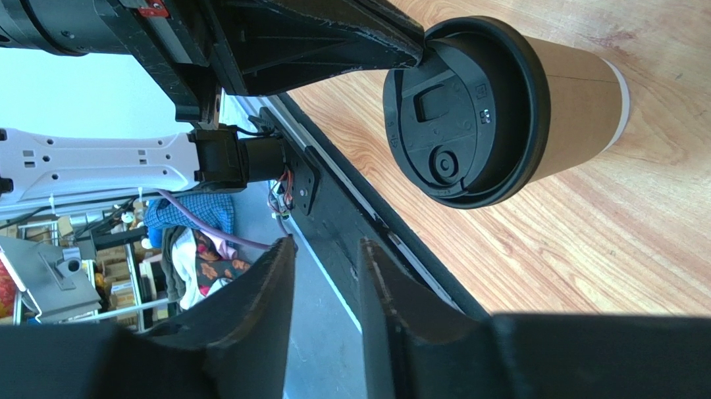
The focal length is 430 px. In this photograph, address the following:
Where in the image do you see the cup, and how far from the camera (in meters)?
[578,108], 0.190 meters

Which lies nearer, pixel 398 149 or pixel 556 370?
pixel 556 370

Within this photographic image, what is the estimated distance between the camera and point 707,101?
203 millimetres

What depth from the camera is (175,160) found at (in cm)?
47.3

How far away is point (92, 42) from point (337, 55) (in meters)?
0.09

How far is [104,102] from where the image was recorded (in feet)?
2.30

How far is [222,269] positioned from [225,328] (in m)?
0.86

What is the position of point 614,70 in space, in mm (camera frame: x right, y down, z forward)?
(134, -68, 228)

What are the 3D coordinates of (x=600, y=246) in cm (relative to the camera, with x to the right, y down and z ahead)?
(14.1, 2.7, 25.4)

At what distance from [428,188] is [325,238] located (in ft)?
1.12

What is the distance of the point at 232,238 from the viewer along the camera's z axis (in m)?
0.81

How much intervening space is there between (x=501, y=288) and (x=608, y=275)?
0.08 m

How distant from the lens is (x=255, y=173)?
569mm

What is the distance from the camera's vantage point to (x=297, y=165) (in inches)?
22.38

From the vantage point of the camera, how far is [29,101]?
0.64 m

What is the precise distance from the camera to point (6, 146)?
35.8 centimetres

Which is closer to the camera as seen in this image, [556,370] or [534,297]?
[556,370]

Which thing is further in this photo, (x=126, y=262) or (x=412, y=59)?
(x=126, y=262)
